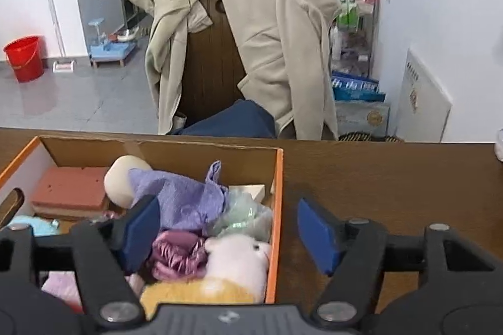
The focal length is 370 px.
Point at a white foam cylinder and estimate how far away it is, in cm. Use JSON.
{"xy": [125, 175], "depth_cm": 40.6}
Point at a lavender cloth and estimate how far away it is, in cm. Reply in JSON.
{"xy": [179, 195], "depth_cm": 37.2}
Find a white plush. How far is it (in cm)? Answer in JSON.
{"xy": [239, 260], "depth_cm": 30.2}
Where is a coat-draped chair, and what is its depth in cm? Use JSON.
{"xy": [254, 36], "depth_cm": 95.3}
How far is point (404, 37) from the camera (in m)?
1.309
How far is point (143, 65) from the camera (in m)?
2.675
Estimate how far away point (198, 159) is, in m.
0.429
